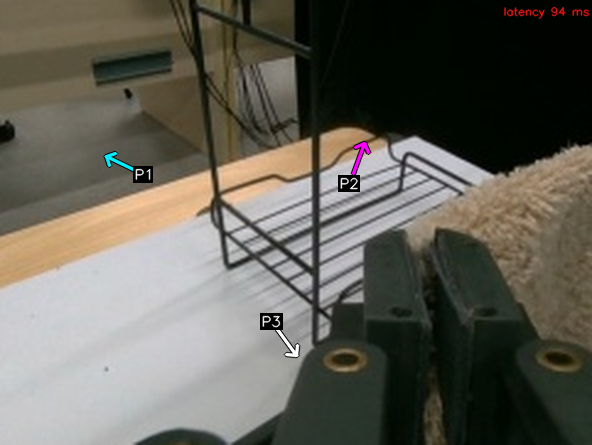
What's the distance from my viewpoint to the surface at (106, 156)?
approximately 184.5 centimeters
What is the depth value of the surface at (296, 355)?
approximately 34.4 centimeters
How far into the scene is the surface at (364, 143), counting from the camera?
approximately 63.1 centimeters
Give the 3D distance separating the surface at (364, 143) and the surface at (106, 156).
approximately 140.2 centimeters
